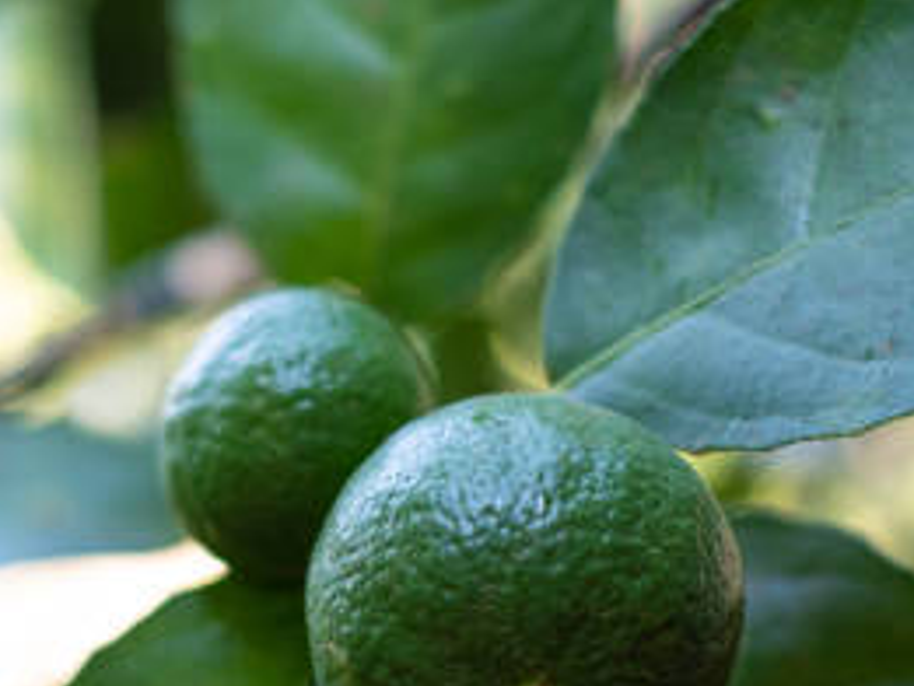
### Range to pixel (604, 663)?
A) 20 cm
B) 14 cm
A) 20 cm

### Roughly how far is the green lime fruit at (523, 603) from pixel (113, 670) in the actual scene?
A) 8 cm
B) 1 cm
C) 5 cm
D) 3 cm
C) 5 cm

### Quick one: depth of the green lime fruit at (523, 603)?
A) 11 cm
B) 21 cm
B) 21 cm

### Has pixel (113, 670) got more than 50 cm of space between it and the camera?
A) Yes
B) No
B) No

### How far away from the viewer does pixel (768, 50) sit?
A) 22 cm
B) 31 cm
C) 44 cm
A) 22 cm

